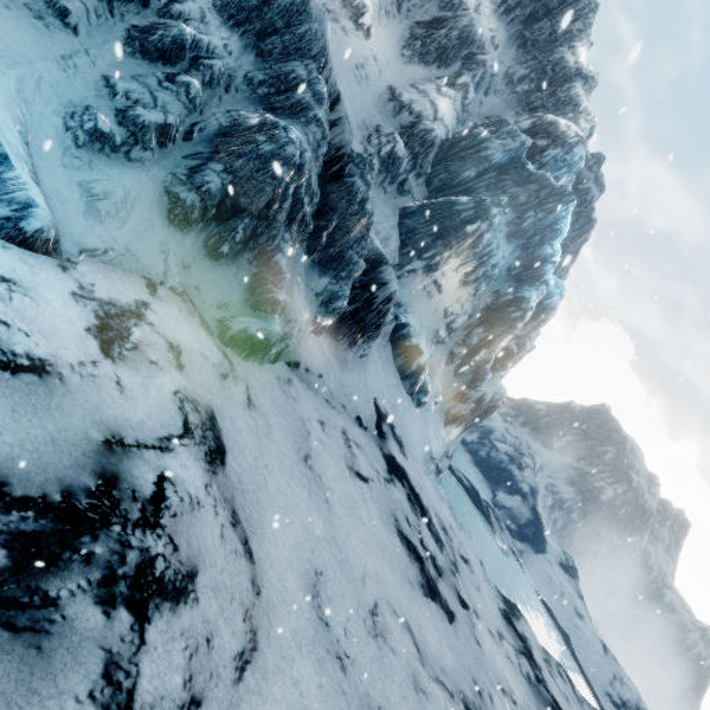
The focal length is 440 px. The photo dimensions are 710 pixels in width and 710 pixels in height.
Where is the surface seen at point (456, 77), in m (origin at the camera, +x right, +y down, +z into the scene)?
(5.64, -15.31, 23.99)

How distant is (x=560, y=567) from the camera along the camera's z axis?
47112 mm

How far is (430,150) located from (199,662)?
22423 millimetres

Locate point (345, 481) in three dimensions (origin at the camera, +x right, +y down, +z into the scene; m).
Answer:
(-0.18, 2.77, 9.83)

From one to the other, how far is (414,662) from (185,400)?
5937 millimetres

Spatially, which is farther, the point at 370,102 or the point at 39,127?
the point at 370,102

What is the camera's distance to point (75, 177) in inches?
242

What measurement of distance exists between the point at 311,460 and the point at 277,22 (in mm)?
9120

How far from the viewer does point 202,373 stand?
22.2 feet

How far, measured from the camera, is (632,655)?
7688 centimetres

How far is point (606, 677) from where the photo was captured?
3757 cm

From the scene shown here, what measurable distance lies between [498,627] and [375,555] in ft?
28.8

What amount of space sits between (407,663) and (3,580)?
21.2ft

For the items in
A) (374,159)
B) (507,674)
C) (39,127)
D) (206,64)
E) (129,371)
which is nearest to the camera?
(129,371)

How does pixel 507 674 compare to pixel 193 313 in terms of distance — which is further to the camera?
pixel 507 674

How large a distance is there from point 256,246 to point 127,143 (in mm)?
2758

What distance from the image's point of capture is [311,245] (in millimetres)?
11098

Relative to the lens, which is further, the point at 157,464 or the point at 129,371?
the point at 129,371

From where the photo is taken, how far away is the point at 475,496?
33.4 m

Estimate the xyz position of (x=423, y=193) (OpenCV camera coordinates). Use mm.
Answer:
(3643, -8504, 23125)

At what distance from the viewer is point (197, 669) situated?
3.86 meters

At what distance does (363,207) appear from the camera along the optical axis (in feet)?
38.0

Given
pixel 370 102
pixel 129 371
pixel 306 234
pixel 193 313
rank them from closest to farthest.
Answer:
1. pixel 129 371
2. pixel 193 313
3. pixel 306 234
4. pixel 370 102
